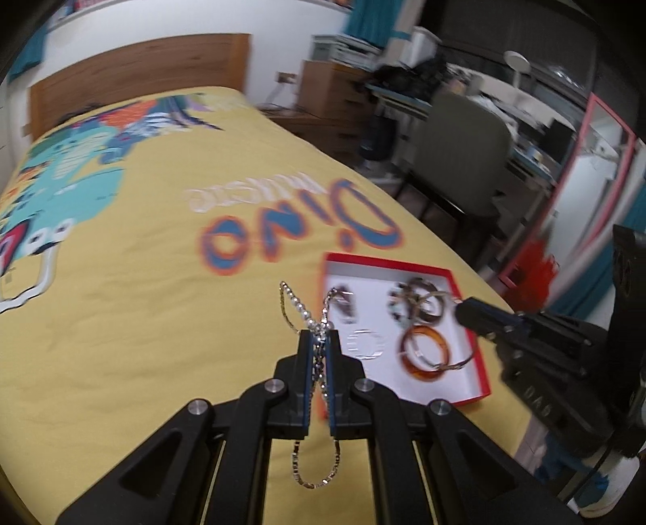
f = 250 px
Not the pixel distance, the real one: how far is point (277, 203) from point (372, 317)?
approx. 26cm
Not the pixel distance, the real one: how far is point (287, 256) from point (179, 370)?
approx. 21cm
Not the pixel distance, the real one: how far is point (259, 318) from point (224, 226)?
approx. 17cm
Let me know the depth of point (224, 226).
approx. 37cm
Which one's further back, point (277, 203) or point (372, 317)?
point (277, 203)
